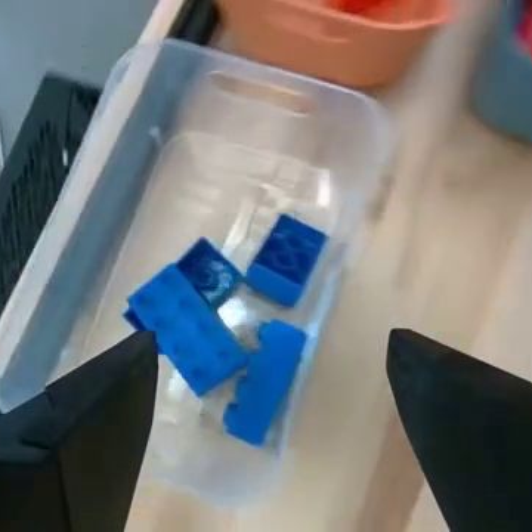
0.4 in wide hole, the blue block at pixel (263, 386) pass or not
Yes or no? No
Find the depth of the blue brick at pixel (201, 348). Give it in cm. 24.1 cm
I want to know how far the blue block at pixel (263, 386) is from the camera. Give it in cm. 24.3 cm
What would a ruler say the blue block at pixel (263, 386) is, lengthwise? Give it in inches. 2.4 in
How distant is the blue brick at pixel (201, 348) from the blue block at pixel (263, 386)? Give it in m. 0.037 m
